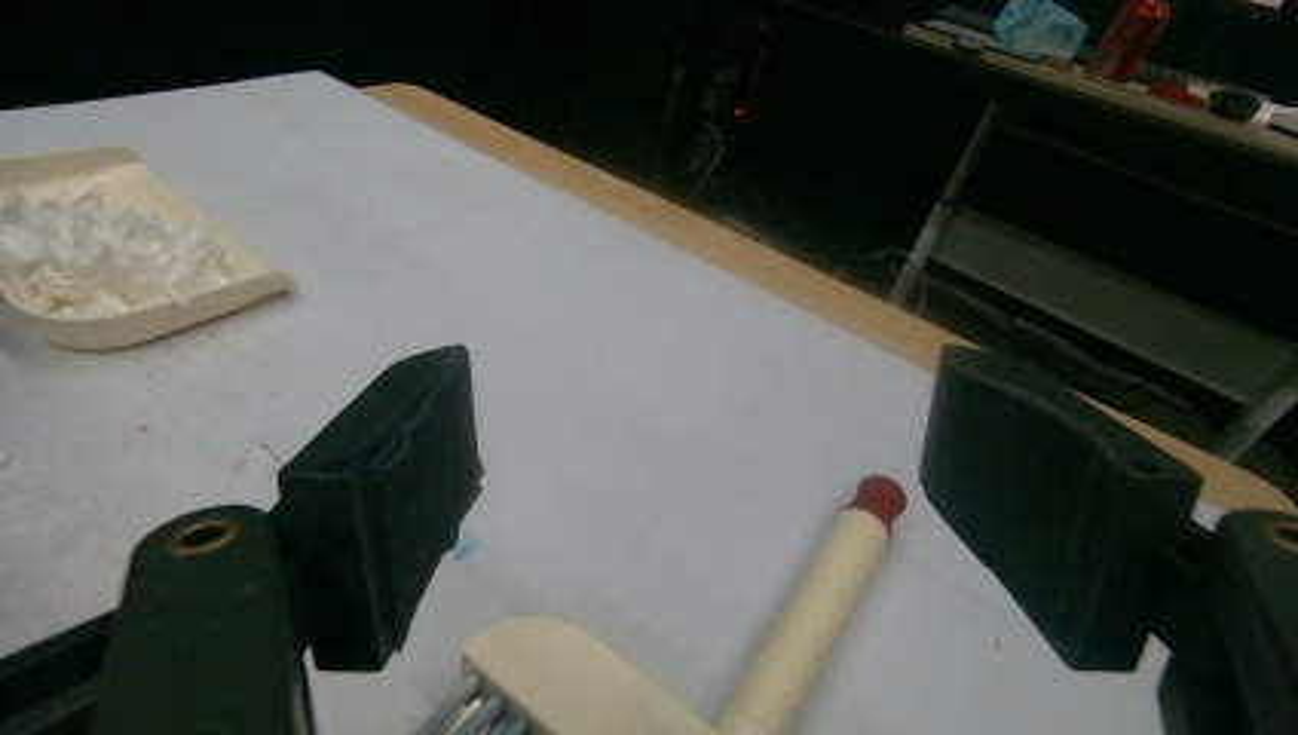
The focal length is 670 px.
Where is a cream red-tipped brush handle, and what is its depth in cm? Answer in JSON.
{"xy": [769, 696], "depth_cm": 20.6}
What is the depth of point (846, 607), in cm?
23.9
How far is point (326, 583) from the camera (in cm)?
6.7
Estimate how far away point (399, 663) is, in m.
0.209
